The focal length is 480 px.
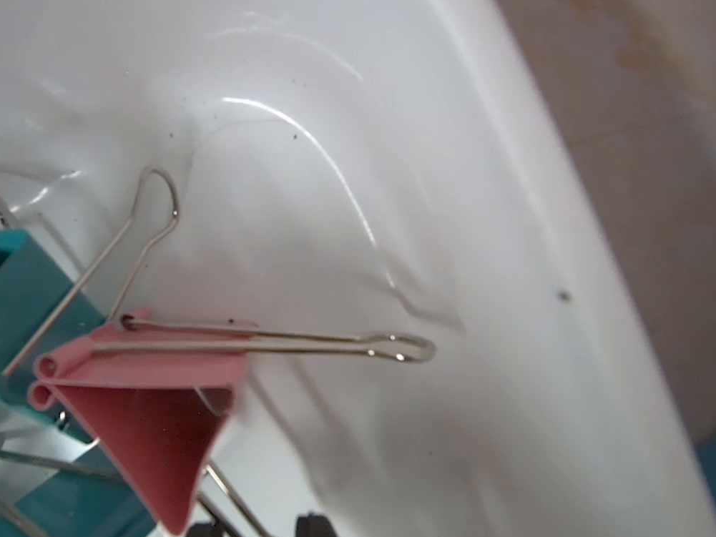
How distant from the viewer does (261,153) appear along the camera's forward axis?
11.8 centimetres

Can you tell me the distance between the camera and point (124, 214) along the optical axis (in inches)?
4.62

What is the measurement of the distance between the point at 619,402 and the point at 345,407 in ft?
0.230

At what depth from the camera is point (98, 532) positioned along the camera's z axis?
0.294 feet

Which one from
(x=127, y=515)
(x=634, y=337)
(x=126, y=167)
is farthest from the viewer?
(x=126, y=167)

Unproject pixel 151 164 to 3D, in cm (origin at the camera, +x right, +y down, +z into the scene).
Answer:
(-5.3, -2.5, 11.7)

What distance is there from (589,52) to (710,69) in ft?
0.085

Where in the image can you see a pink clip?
[141, 426]

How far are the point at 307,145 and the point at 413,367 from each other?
0.057m

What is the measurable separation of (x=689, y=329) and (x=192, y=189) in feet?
0.402

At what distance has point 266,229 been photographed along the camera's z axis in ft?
0.392

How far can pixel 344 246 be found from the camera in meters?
0.120

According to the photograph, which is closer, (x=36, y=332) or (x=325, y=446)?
(x=36, y=332)

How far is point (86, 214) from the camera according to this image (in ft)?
0.383

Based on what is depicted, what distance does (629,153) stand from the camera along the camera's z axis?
13.0 centimetres

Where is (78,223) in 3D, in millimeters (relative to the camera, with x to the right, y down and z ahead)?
(-75, -12, 117)

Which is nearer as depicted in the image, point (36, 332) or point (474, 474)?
point (36, 332)

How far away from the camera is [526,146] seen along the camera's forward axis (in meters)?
0.061
